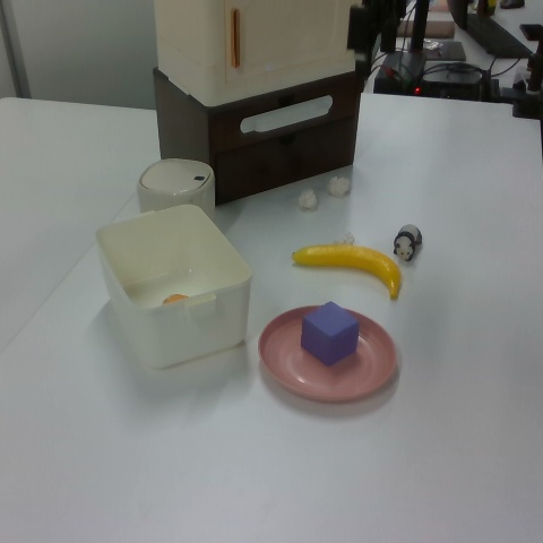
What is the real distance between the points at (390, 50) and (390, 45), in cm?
0.7
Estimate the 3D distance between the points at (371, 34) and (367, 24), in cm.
3.3
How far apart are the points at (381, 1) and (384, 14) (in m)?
0.017
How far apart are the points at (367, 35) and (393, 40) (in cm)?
12.0
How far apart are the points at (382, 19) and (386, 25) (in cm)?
8.2
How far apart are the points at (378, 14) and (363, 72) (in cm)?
7.9
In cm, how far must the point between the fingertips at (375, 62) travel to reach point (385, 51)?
4.4
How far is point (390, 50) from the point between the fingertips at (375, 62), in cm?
4.4
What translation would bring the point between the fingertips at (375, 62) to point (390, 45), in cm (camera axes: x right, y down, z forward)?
2.9, -3.1, 1.7
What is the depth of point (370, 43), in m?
0.954
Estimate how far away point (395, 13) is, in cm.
98.6
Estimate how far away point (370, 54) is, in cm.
96.8
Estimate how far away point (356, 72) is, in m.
0.988
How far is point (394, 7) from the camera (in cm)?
97.3
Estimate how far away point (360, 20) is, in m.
0.927
